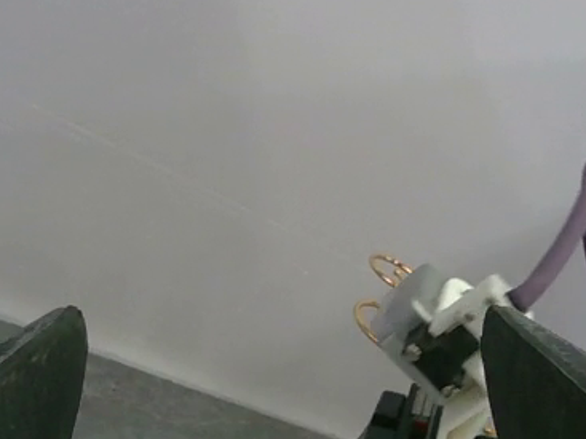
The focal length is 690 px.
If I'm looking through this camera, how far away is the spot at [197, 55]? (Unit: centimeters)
72
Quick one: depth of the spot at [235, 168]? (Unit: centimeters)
78
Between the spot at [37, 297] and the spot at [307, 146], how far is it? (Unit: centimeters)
36
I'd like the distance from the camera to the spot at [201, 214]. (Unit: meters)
0.80
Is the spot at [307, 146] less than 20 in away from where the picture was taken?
Nope.
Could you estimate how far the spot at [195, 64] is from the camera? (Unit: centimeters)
72
